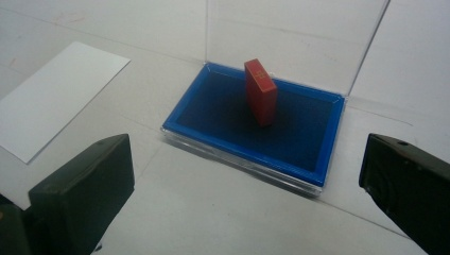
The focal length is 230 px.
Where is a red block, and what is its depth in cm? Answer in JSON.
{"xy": [261, 89], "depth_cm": 15.3}
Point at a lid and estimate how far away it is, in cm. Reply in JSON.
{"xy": [307, 36], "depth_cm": 21.5}
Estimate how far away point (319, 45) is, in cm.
21.0
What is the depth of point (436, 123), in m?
0.19
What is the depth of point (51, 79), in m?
0.27
